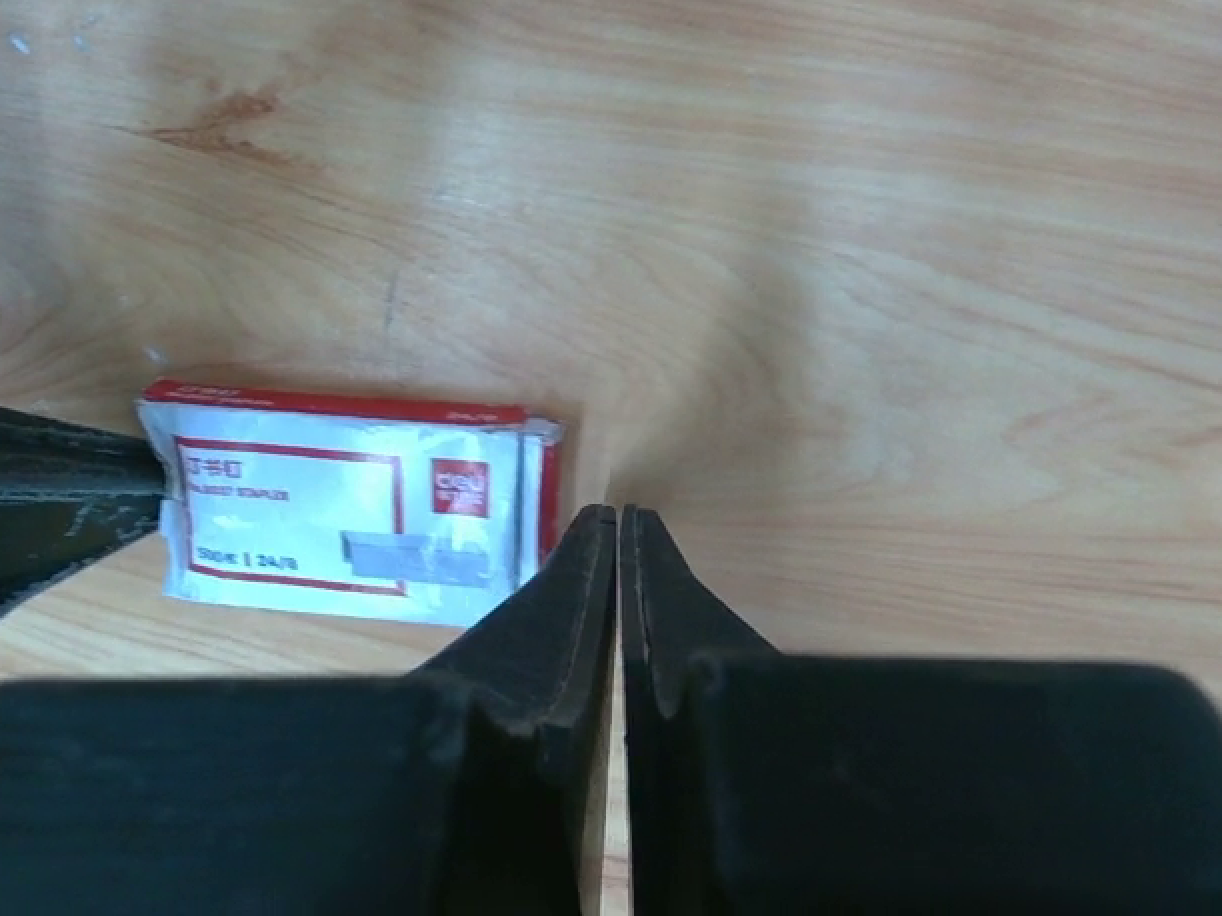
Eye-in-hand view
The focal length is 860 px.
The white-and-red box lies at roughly 14.8 centimeters from the camera.
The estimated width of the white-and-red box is 4.0 centimeters.
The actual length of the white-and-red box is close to 6.9 centimeters.
